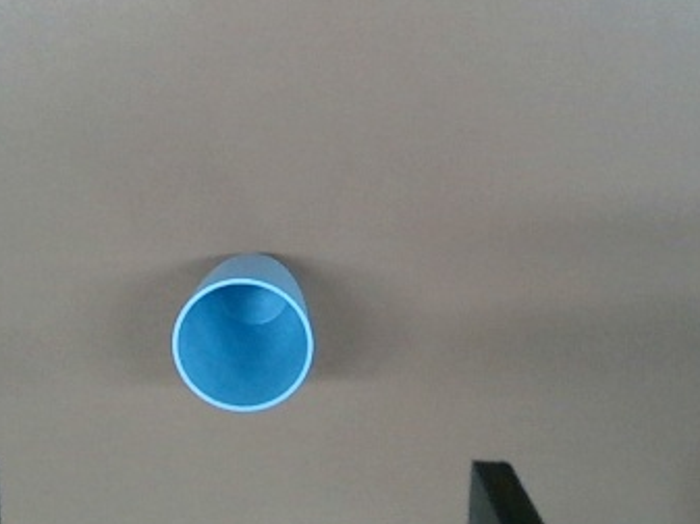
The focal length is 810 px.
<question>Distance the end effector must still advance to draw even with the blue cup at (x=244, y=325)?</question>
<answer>The approach depth from the fingertips to the blue cup at (x=244, y=325) is about 0.374 meters.</answer>
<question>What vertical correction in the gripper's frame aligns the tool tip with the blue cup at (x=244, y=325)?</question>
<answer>The up/down move of the end effector in its own frame that lines it up with the blue cup at (x=244, y=325) is 0.076 meters down.</answer>
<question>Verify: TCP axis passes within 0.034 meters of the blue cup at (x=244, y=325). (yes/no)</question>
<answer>no</answer>
